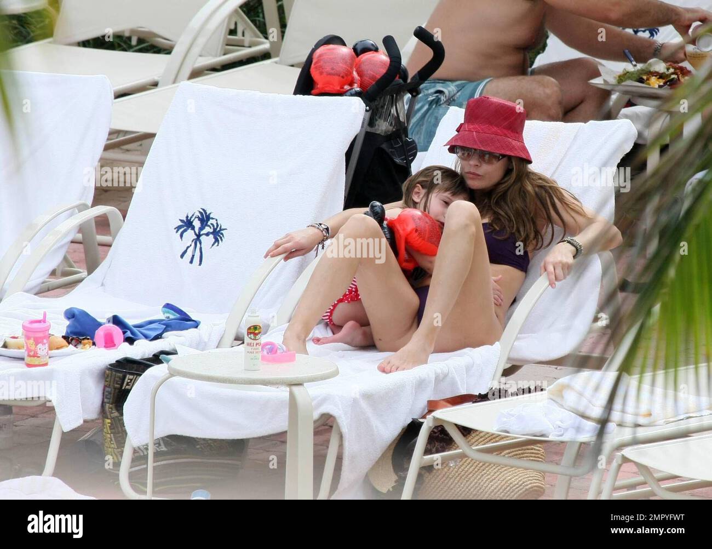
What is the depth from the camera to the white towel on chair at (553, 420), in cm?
482.4
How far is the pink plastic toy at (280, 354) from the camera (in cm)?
498.4
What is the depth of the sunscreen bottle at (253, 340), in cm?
473.4
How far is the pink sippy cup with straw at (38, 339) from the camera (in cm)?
589.8
